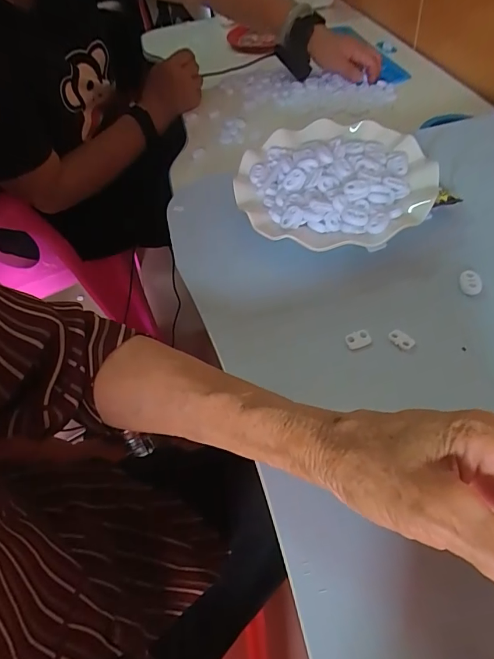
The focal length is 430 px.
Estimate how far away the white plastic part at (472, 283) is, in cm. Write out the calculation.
Opposite edges: (470, 269), (470, 296)
Actual span ≈ 2.1 cm
Span in the image = 296 - 269 = 27 px
Depth = focal length · actual span / span in the image = 430 · 2.1 / 27 = 33.4 cm
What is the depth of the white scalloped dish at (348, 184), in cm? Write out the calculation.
Opposite edges: (233, 184), (439, 184)
Actual span ≈ 19.1 cm
Span in the image = 439 - 233 = 206 px
Depth = focal length · actual span / span in the image = 430 · 19.1 / 206 = 39.9 cm
